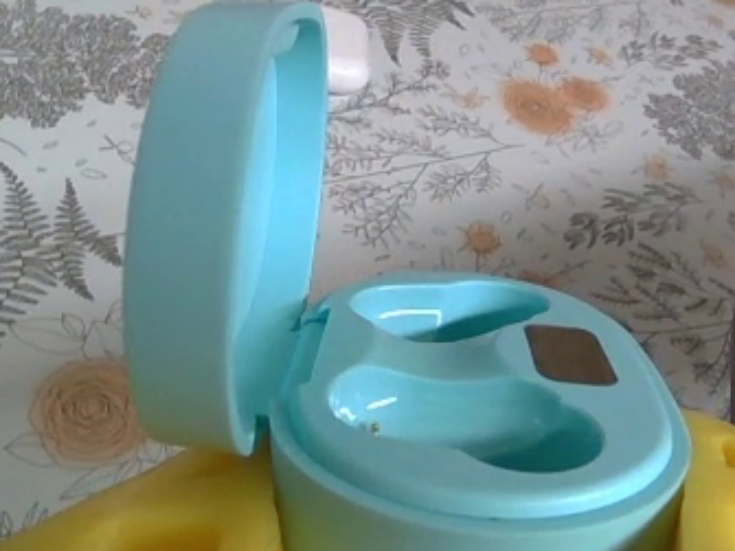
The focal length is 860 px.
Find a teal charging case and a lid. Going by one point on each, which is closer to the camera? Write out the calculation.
Teal charging case: pixel (483, 418), depth ~ 8.3 cm
Lid: pixel (229, 159), depth ~ 6.0 cm
Comparison: 6.0 < 8.3
Closer to the camera: lid
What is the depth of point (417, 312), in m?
0.106
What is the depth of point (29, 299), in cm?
30.8
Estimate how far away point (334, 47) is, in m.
0.441
